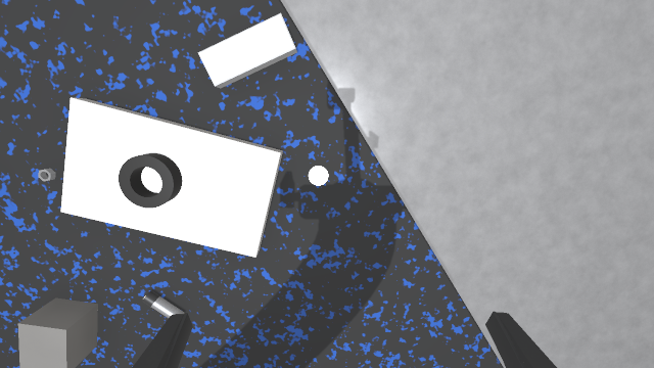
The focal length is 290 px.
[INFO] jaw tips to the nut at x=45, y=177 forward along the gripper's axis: 224 mm.
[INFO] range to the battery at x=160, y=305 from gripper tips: 339 mm.
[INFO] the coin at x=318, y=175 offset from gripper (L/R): Left by 10 mm.
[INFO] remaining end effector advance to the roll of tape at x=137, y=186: 194 mm.
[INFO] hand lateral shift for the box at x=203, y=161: Left by 132 mm.
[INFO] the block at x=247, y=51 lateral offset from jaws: Left by 78 mm.
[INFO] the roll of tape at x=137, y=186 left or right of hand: Left.
